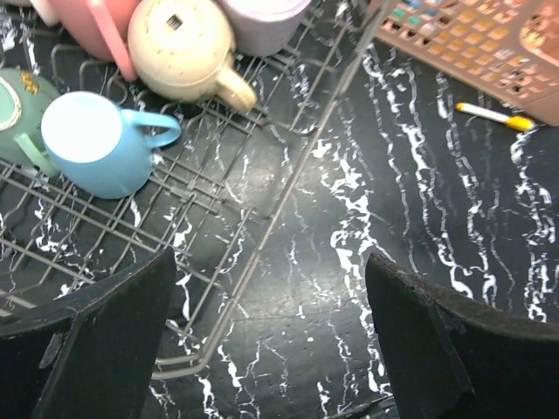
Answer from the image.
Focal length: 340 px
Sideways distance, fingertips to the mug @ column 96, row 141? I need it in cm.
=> left 13.7 centimeters
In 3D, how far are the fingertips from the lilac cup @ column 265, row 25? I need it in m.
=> about 0.265 meters
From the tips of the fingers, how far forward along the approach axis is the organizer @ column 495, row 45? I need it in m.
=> about 0.314 meters
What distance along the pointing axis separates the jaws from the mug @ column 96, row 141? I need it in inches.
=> about 5.1 inches
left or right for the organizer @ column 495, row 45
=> right
